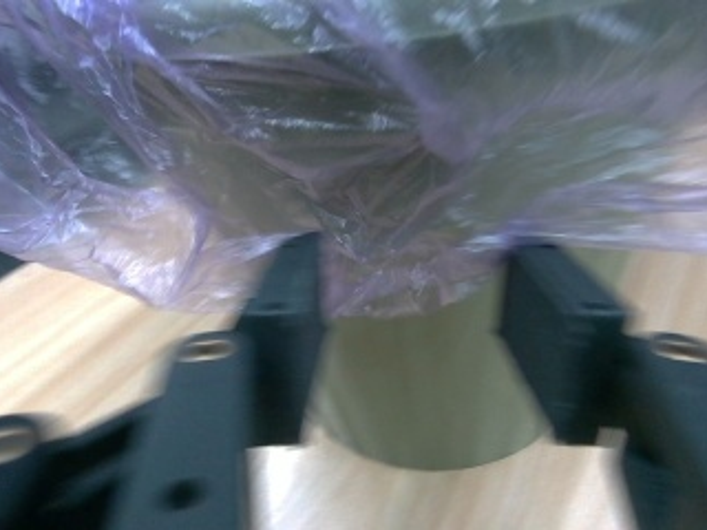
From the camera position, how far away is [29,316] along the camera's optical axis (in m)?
0.349

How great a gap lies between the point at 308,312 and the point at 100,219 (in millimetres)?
59

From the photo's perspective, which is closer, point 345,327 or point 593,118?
point 593,118

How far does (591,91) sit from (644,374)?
45 millimetres

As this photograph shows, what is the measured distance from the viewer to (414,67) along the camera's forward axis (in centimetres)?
7.3

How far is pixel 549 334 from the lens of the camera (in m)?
0.079

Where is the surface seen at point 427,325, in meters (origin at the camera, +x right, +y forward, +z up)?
(0.024, 0.151, -0.019)

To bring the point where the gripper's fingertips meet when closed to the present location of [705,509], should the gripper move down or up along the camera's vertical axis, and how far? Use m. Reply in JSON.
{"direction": "down", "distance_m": 0.023}

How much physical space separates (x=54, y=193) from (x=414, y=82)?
81mm

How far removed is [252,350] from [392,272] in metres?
0.037

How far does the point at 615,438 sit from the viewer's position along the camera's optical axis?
75mm

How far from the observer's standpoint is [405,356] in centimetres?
16.5

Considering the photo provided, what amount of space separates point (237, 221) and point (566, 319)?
0.066 m

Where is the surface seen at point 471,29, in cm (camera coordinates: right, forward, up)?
(1.8, 7.1, 3.5)

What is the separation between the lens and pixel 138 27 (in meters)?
0.079

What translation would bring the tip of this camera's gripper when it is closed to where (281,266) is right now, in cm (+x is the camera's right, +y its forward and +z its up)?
(-2.8, -2.3, 0.2)

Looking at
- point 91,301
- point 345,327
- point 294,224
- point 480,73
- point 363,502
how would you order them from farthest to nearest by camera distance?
1. point 91,301
2. point 363,502
3. point 345,327
4. point 294,224
5. point 480,73

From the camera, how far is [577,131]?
0.079 m

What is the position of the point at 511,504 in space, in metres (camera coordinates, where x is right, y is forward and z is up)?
(0.067, 0.198, -0.101)

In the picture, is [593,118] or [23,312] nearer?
[593,118]

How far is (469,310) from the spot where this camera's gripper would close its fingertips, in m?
0.041

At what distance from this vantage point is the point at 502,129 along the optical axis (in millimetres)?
79

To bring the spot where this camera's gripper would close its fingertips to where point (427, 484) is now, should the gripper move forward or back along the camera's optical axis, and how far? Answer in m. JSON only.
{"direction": "forward", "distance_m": 0.099}

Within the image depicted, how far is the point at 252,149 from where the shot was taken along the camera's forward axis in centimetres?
8.7

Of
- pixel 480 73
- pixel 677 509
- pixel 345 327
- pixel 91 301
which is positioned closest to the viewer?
pixel 677 509

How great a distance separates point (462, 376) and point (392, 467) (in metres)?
0.075
